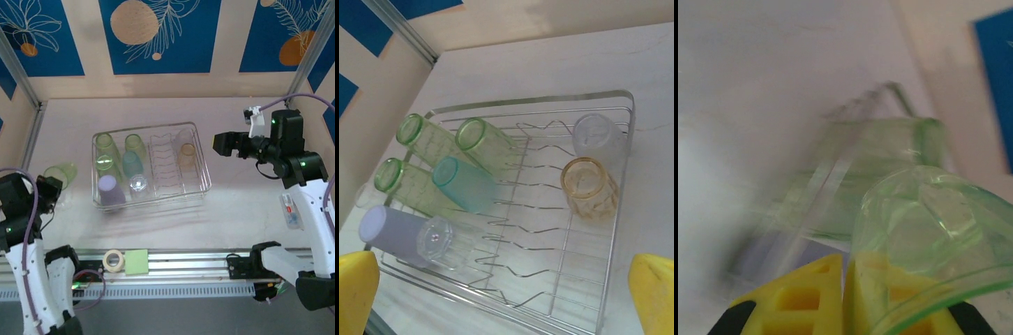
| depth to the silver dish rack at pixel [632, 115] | 44 centimetres |
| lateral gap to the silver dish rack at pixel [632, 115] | Right by 21 centimetres |
